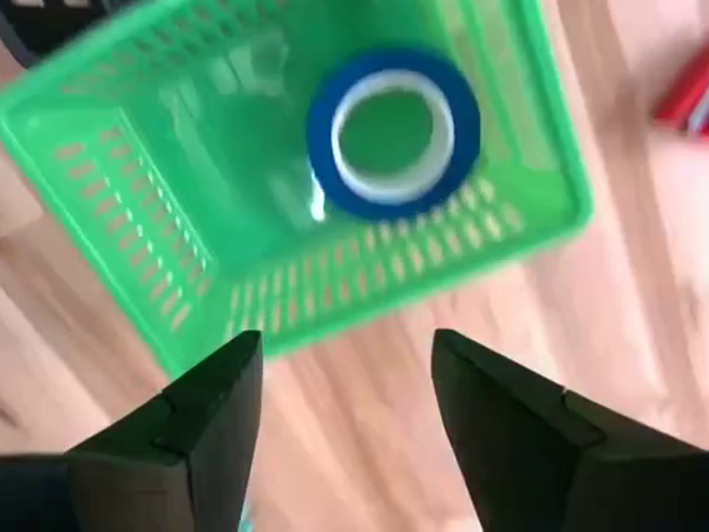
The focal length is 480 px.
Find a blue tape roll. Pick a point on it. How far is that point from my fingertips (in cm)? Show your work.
Where the fingertips would meet: pixel (353, 349), depth ~ 10.9 cm
Blue tape roll: pixel (403, 59), depth ~ 15.4 cm
Ahead = object depth - fingertip depth = 15.4 - 10.9 = 4.5 cm
Right of the fingertips ~ 2.1 cm
Down from the fingertips ~ -8.6 cm
Total distance = sqrt(ahead**2 + right**2 + down**2) = sqrt(4.5**2 + 2.1**2 + (-8.6)**2) = 9.9 cm
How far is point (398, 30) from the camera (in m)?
0.173
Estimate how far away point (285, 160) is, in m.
0.195
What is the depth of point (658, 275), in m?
0.211
